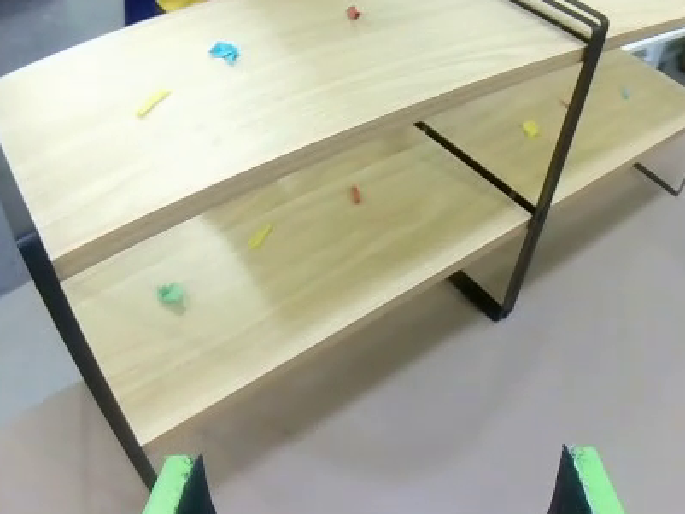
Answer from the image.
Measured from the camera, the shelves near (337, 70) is 14.5 in away.
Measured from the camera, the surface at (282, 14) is 16.6 in away.
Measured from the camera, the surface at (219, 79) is 14.1 in away.
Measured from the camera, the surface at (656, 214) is 31.9 in away.
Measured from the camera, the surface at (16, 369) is 60.8 in away.
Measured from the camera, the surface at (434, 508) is 20.5 in away.
